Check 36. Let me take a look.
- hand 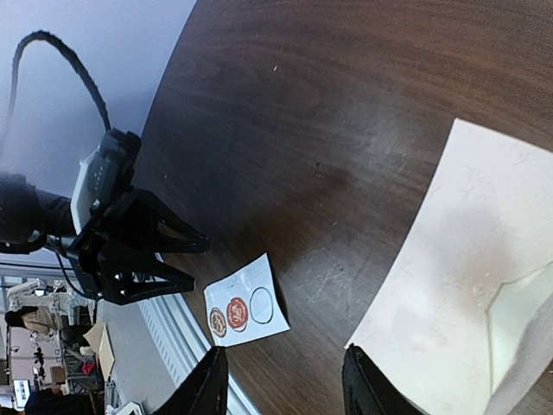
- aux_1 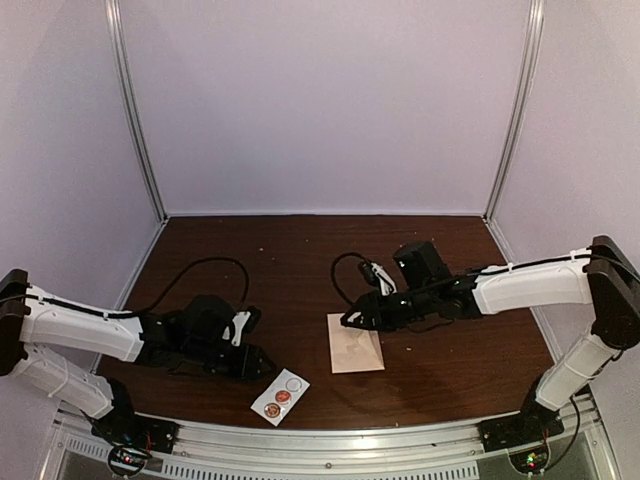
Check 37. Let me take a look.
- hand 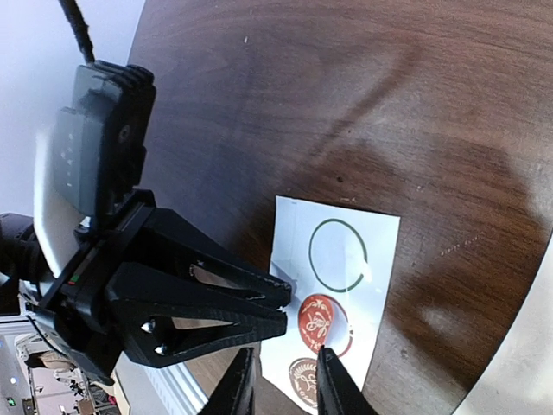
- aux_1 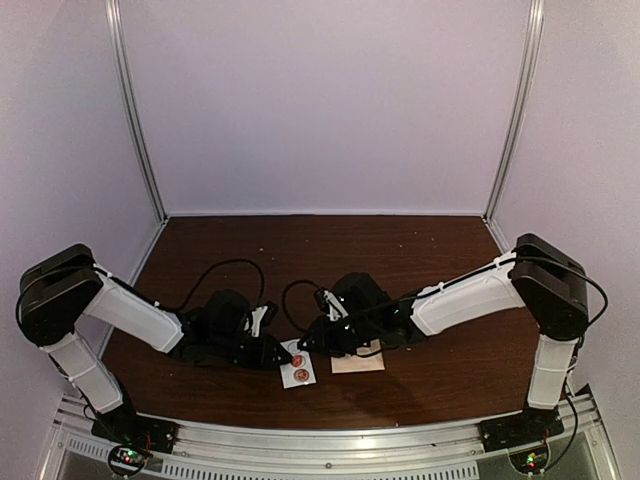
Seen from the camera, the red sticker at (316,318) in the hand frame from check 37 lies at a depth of 13.4 cm.
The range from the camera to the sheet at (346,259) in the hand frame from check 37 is 12.3 cm.
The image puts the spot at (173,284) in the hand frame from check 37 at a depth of 11.4 cm.
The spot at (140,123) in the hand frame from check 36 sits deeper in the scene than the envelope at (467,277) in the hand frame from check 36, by 43.6 cm.
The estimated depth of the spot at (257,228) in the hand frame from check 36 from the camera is 25.8 cm.
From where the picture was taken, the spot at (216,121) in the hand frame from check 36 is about 33.2 cm away.
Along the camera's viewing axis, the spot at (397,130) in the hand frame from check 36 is 17.4 cm out.
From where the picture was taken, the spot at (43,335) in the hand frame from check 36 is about 239.7 cm away.
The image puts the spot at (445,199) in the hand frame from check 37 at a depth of 9.3 cm.
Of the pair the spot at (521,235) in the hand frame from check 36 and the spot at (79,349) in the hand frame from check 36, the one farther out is the spot at (79,349) in the hand frame from check 36.
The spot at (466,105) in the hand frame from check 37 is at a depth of 8.5 cm.
